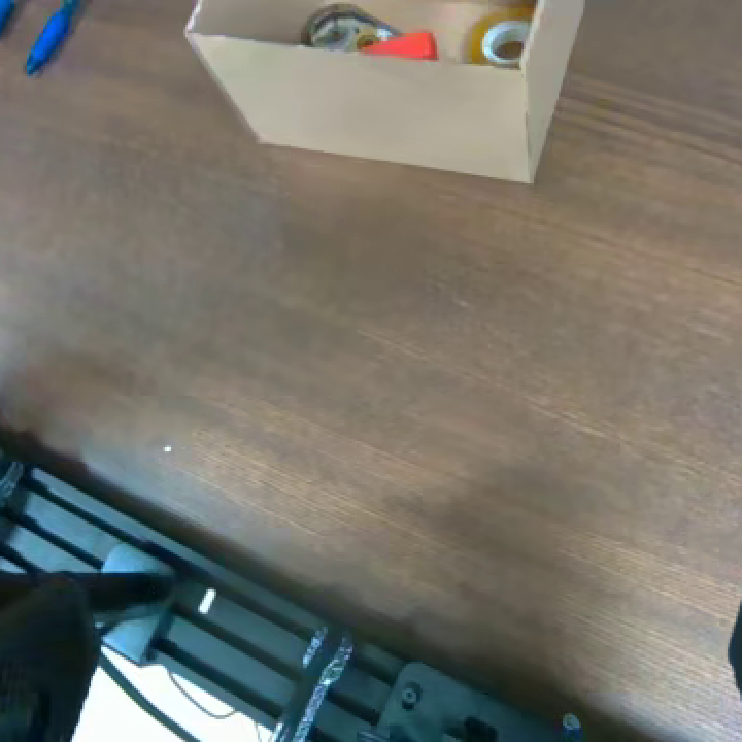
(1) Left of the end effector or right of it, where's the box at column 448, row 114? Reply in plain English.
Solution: For alignment with the box, the direction of travel is right.
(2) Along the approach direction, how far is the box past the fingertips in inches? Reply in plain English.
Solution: The approach-axis offset between the TCP and the box is 12.2 inches.
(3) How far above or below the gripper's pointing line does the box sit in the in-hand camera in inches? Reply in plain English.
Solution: In end-effector coordinates, the vertical delta from the gripper's pointing axis to the box is 1.8 inches up.
